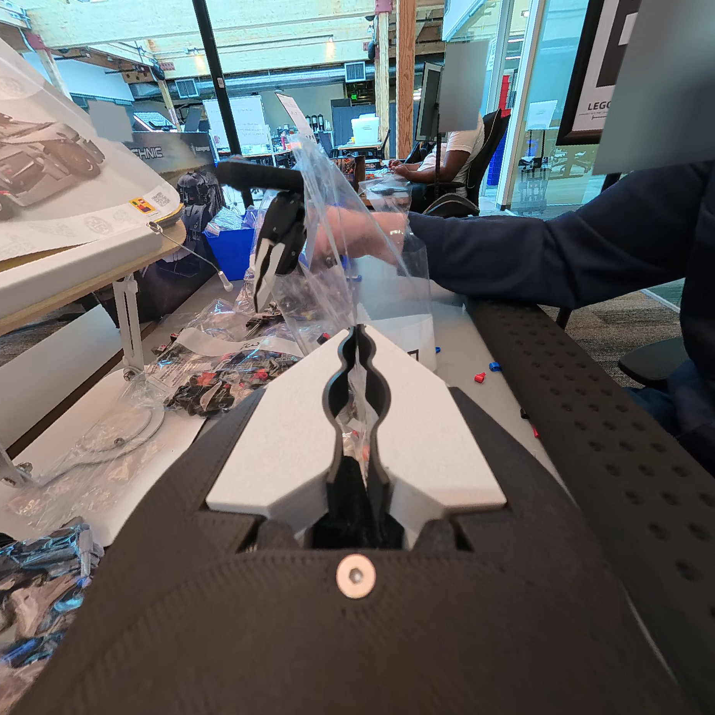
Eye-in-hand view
Question: Depth reading at the surface at [552, 391]? Use a full sentence.
Answer: The distance from the camera to the surface at [552, 391] is 301 mm.

Question: Work out which of the surface at [543, 679] and the surface at [562, 204] is closer to the camera. Use a full sentence.
Answer: When the surface at [543, 679] and the surface at [562, 204] are compared by distance to the camera, the closer is the surface at [543, 679].

Question: Compare the depth of the surface at [317, 310] and the surface at [242, 413]; which is closer to the camera? Use a full sentence.
Answer: Of the surface at [317, 310] and the surface at [242, 413], the shallower in depth is the surface at [242, 413].

